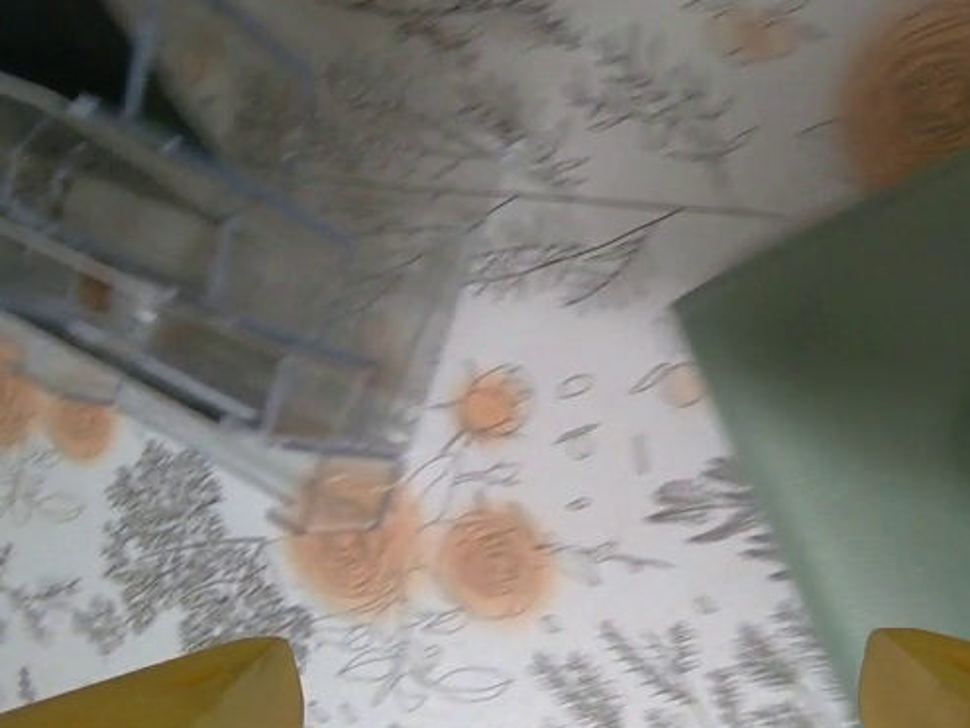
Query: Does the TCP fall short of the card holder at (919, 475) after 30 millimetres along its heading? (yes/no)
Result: Yes
